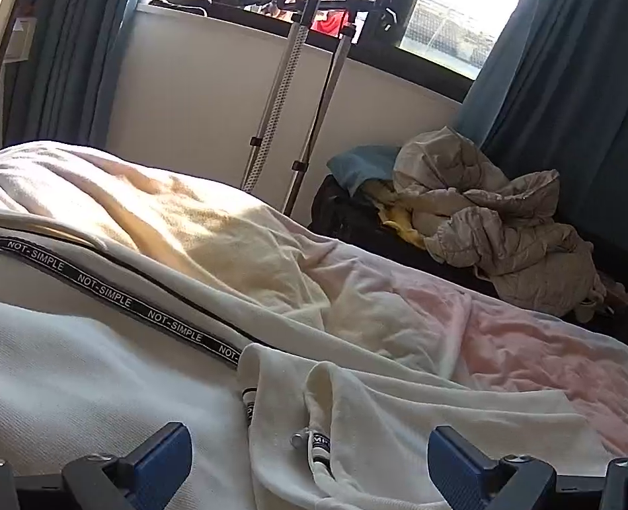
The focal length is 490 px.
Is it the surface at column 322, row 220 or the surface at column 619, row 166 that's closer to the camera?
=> the surface at column 322, row 220
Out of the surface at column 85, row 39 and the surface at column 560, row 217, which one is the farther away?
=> the surface at column 560, row 217
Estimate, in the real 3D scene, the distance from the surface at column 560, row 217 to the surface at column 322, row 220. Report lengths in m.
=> about 0.96 m
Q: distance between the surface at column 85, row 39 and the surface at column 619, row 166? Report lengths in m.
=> about 2.00 m
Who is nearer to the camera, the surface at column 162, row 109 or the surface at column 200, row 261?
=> the surface at column 200, row 261
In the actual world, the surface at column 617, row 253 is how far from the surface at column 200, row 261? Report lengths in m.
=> about 1.91 m
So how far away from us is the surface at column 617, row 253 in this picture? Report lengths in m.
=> about 1.78 m
